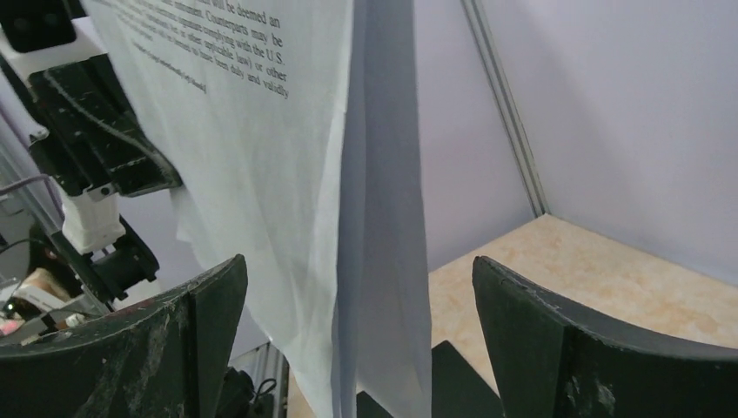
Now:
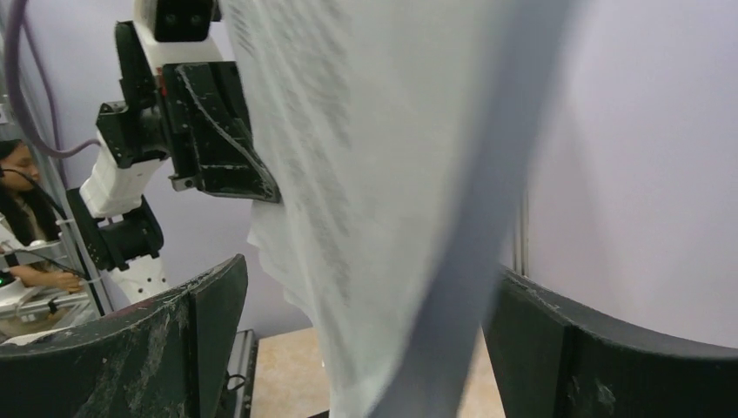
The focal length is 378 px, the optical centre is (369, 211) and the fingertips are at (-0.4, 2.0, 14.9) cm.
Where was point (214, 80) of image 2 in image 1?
[90, 78]
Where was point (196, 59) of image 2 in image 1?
[68, 61]
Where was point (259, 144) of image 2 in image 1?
[148, 130]
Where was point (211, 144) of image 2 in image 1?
[111, 145]
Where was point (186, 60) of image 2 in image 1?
[56, 64]
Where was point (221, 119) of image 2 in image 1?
[106, 116]
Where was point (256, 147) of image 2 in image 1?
[147, 134]
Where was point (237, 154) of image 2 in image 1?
[132, 147]
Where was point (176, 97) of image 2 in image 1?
[57, 106]
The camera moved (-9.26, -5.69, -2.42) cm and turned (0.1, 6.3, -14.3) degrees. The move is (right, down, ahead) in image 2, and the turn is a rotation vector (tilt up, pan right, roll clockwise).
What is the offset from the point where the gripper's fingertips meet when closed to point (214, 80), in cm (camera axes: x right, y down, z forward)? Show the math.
Same point in image 1: (90, 78)
Lens distortion: small
Corrected for the turn = (90, 78) rotated by (-0.1, -6.3, 14.3) degrees = (68, -9)
Disparity in x = 68 - 214 = -146 px
Pixels from centre = 68 - 369 = -301 px
Depth = (focal length * move right - pixels from centre * move ahead) / disparity = (378 * (-9.26) - (-301) * (-2.42)) / (-146) = (-3500.28 - 728.42) / (-146) = -4228.7 / (-146) = 29.0 cm
Right of the camera = (x - centre x) * depth / focal length = (214 - 369) * 29.0 / 378 = -11.9 cm
Down from the camera = (y - centre y) * depth / focal length = (80 - 211) * 29.0 / 378 = -10.1 cm
From the fingertips = (right, down, depth) - fingertips = (-11.9, -10.1, 29.0) - (-0.4, 2.0, 14.9) = (-11.5, -12.1, 14.1) cm
If I closed now, would that point be between the fingertips? no
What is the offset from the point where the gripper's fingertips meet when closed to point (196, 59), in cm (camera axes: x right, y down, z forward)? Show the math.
Same point in image 1: (68, 61)
Lens distortion: small
Corrected for the turn = (68, 61) rotated by (-0.1, -6.3, 14.3) degrees = (47, -34)
Disparity in x = 47 - 196 = -149 px
Pixels from centre = 47 - 369 = -322 px
Depth = (focal length * move right - pixels from centre * move ahead) / disparity = (378 * (-9.26) - (-322) * (-2.42)) / (-149) = (-3500.28 - 779.24) / (-149) = -4279.52 / (-149) = 28.7 cm
Right of the camera ≈ -13.3 cm
Down from the camera ≈ -11.7 cm
From the fingertips = (right, down, depth) - fingertips = (-13.3, -11.7, 28.7) - (-0.4, 2.0, 14.9) = (-12.9, -13.7, 13.8) cm
If I closed now, would that point be between the fingertips? no
